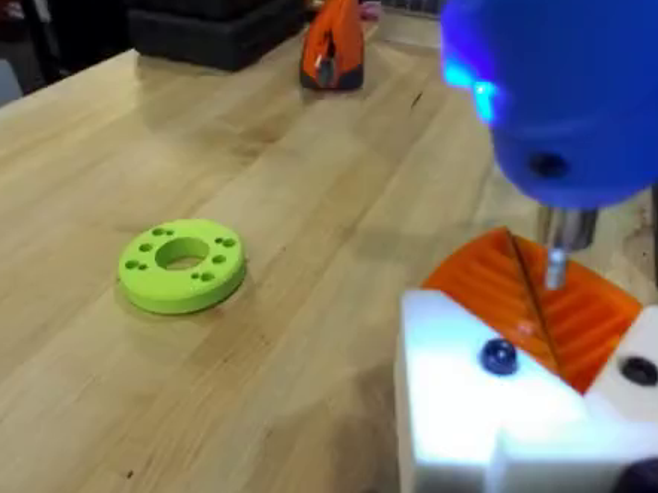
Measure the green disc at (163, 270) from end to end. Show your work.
Physical size ~ 8.4 cm
Edge pixels: (121, 281), (242, 251)
Size in the image = sqrt((242 - 121)**2 + (281 - 251)**2) = 125 px
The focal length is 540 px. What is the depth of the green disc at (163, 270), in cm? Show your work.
Depth = focal length * physical size / size in the image = 540 * 8.4 / 125 = 36.3 cm
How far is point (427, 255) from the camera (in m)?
0.45
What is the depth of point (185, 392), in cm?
33.0
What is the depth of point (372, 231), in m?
0.47
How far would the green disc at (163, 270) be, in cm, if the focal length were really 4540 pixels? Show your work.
Depth = focal length * physical size / size in the image = 4540 * 8.4 / 125 = 305.1 cm
